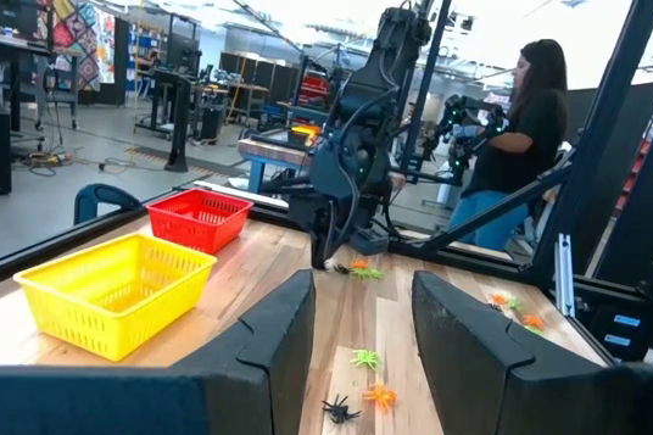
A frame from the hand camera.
[request] Am I, at my fingertips, closer than 20 centimetres to the black spider near column 335, row 408?
A: Yes B: No
[reply] B
[request] To grab the yellow basket near column 107, row 294, do I steer left or right?
A: left B: right
[reply] A
[request] If the hand keeps moving straight where it points, how far until the fingertips are level with the yellow basket near column 107, row 294?
A: 55 centimetres B: 28 centimetres
[reply] B
[request] Robot self-check: advance 50 centimetres in gripper direction; still short of the orange spider near column 381, row 395?
A: No B: Yes
[reply] A
[request] You're looking through the wrist camera. How would you move to aim straight at the orange spider near column 381, row 395?
A: right by 4 centimetres, down by 23 centimetres B: left by 4 centimetres, down by 23 centimetres C: left by 4 centimetres, up by 23 centimetres D: right by 4 centimetres, up by 23 centimetres
[reply] A
[request] How far must the end effector move forward until its tips are level with the green spider near column 366, row 358?
A: 12 centimetres B: 55 centimetres C: 25 centimetres D: 118 centimetres
[reply] C
